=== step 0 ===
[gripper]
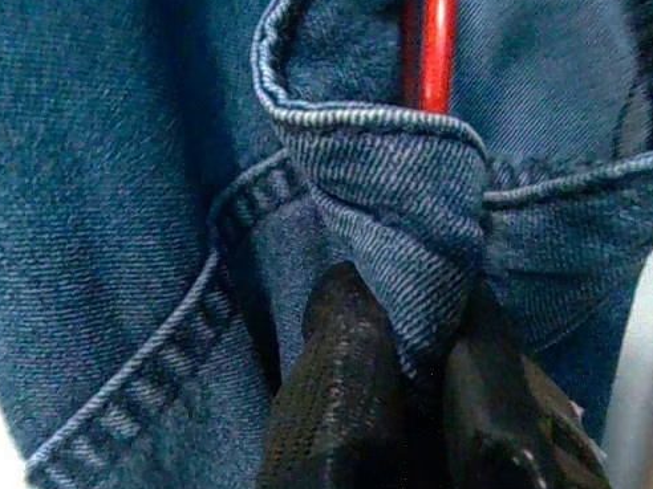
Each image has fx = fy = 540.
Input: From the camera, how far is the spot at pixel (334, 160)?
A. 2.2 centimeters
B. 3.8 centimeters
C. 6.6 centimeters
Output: C. 6.6 centimeters
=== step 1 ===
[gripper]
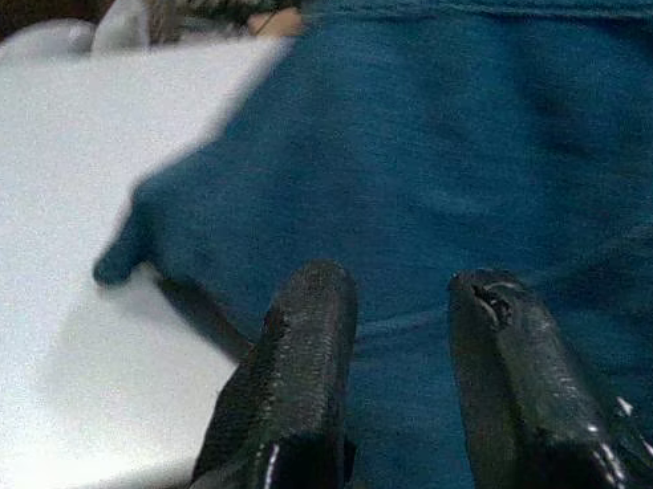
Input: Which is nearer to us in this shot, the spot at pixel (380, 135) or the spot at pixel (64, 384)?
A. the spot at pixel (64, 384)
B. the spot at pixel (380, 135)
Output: B. the spot at pixel (380, 135)
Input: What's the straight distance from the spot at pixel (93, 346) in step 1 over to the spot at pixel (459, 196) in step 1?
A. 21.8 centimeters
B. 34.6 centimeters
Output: A. 21.8 centimeters
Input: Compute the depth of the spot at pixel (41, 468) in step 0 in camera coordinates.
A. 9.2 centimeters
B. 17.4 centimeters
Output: A. 9.2 centimeters
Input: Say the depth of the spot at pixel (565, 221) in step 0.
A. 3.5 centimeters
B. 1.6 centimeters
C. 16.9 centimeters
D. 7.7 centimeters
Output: D. 7.7 centimeters
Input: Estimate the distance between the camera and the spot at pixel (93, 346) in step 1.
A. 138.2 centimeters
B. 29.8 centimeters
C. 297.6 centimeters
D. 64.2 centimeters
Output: B. 29.8 centimeters
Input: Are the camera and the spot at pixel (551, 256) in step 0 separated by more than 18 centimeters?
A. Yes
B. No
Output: B. No
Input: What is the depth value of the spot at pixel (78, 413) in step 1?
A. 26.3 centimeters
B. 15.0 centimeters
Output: A. 26.3 centimeters
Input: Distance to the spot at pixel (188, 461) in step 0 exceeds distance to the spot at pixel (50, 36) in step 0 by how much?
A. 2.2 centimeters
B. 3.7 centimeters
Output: A. 2.2 centimeters
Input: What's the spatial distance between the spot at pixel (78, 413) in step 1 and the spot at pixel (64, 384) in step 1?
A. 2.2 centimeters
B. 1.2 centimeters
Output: A. 2.2 centimeters
